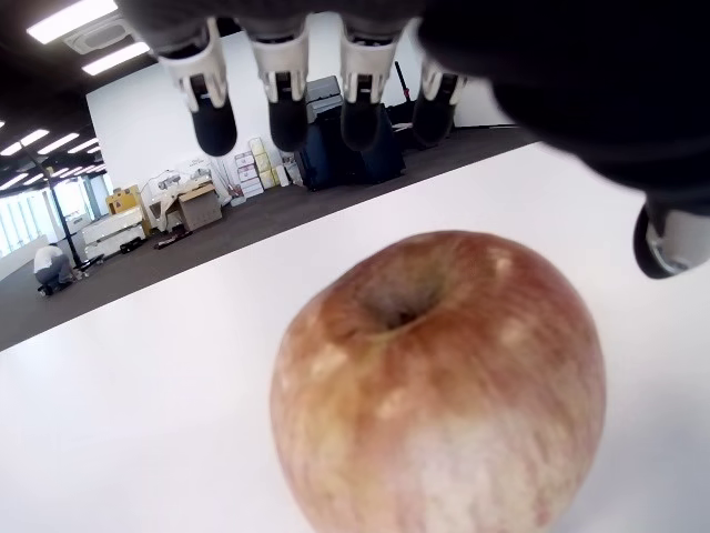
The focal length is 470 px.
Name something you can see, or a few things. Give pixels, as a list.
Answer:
- red-yellow round apple [439,383]

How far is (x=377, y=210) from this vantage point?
19.98 inches
